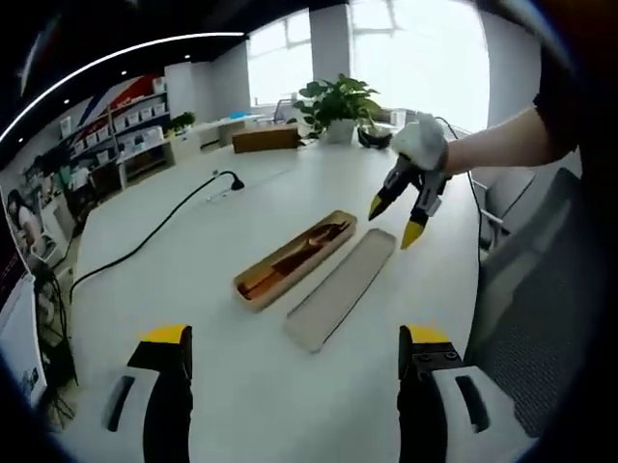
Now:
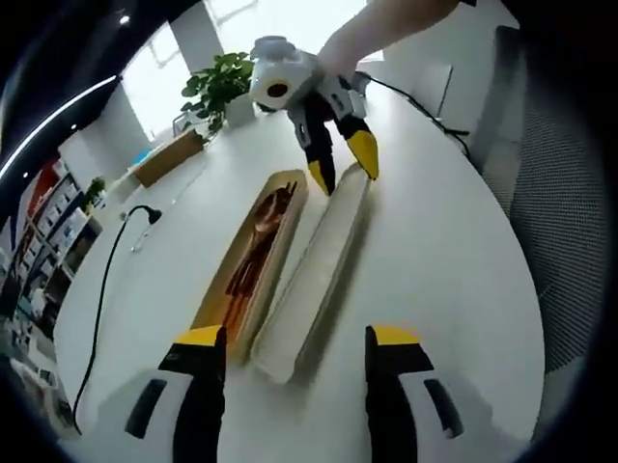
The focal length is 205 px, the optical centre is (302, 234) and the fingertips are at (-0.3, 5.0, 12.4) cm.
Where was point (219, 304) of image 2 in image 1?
[263, 271]
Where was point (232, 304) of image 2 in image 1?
[271, 274]
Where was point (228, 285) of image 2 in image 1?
[275, 263]
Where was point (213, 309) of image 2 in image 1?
[258, 273]
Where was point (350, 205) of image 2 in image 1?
[369, 259]
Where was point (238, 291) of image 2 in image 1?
[278, 270]
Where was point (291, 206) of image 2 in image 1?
[336, 239]
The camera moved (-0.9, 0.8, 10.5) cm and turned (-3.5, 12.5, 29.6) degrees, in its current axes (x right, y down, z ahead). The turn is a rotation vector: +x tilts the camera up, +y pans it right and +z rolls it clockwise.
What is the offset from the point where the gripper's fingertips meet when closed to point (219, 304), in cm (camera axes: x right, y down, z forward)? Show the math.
In image 1: (263, 271)
Lens distortion: too large to triangulate
Depth ≈ 16.5 cm
Right of the camera ≈ -7.4 cm
Down from the camera ≈ 6.2 cm
From the fingertips = (right, down, depth) - fingertips = (-7.4, 6.2, 16.5) - (-0.3, 5.0, 12.4) = (-7.1, 1.2, 4.1) cm
Between the fingers? no
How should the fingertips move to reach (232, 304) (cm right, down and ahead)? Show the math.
In image 1: (271, 274)
Lens distortion: too large to triangulate
Depth ≈ 16.4 cm
Right of the camera ≈ -6.1 cm
Down from the camera ≈ 6.1 cm
From the fingertips = (right, down, depth) - fingertips = (-6.1, 6.1, 16.4) - (-0.3, 5.0, 12.4) = (-5.8, 1.1, 4.0) cm
Between the fingers? no
